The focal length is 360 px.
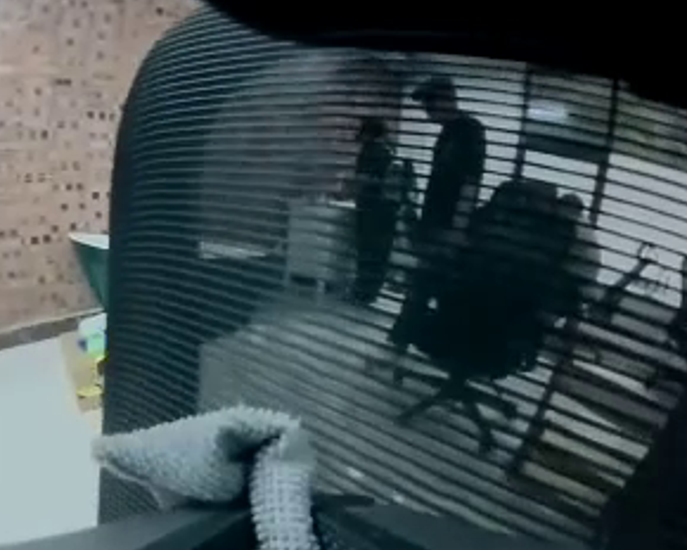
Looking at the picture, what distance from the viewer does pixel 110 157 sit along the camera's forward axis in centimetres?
183.4

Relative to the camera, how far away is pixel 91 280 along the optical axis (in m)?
1.69

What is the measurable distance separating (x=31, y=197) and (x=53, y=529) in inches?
67.58

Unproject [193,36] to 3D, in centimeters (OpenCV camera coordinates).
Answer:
(-6.6, -11.5, 14.5)

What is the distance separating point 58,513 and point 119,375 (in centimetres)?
124.9

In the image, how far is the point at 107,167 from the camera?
6.028ft

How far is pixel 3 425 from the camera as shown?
39.67 inches

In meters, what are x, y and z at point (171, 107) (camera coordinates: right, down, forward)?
(-0.076, -0.079, 0.146)

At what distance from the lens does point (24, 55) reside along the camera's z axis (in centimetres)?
130.2

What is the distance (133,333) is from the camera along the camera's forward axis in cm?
14.8

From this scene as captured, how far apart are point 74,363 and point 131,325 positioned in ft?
5.38

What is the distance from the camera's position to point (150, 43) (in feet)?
6.01

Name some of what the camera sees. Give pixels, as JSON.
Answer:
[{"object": "cloth", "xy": [230, 451]}]

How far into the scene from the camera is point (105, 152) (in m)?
1.81
